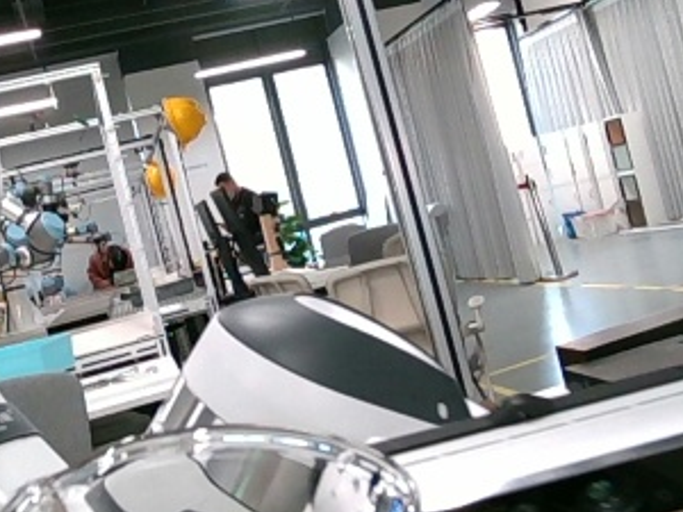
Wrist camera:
Tell me the distance between the camera and the spot at (438, 353).
a) 933 millimeters
b) 1322 millimeters
b) 1322 millimeters
How far into the scene is the spot at (203, 413), counting from the camera?
a) 203 millimeters
b) 315 millimeters
b) 315 millimeters
Estimate the camera's range to the spot at (629, 444).
a) 371 millimeters
b) 170 millimeters
c) 78 millimeters
d) 36 millimeters
b) 170 millimeters
Give an estimate of the distance between the spot at (203, 413) and the spot at (629, 444).
a) 179 millimeters
b) 363 millimeters
a) 179 millimeters
